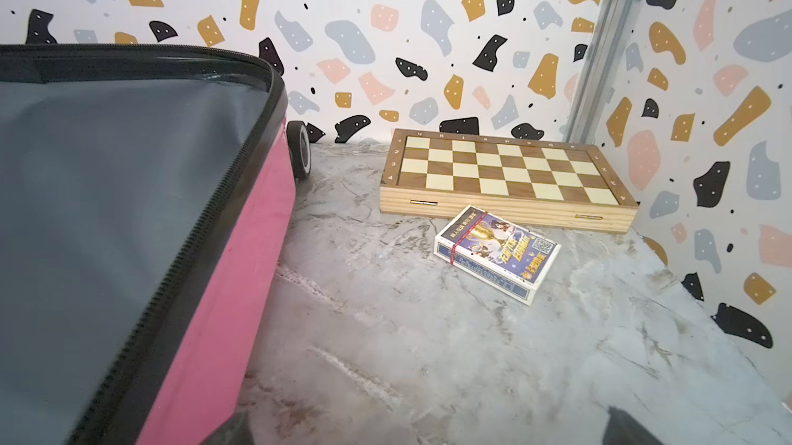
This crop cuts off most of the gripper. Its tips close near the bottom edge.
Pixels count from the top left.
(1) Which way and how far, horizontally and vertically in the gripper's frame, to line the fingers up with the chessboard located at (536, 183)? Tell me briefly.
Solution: Go 10.2 cm right and 3.0 cm down.
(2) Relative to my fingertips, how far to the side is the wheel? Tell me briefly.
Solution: Close to 12.5 cm left.
